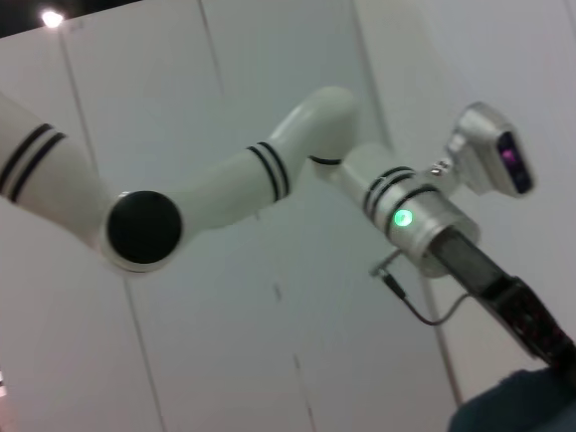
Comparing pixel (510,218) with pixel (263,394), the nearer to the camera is pixel (510,218).
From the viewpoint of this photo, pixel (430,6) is 1.11 m away.
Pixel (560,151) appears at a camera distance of 0.82 m.
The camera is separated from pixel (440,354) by 1.59 m.
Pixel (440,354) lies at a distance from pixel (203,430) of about 0.65 m.
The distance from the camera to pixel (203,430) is 1.59 m.
